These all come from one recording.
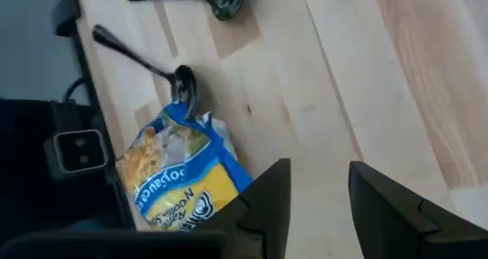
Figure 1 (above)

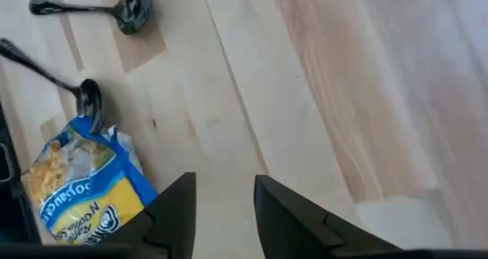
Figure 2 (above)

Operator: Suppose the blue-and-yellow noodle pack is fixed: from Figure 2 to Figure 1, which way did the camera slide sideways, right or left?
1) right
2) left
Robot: 2) left
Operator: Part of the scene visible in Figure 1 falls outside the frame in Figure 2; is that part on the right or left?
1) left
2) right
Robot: 1) left
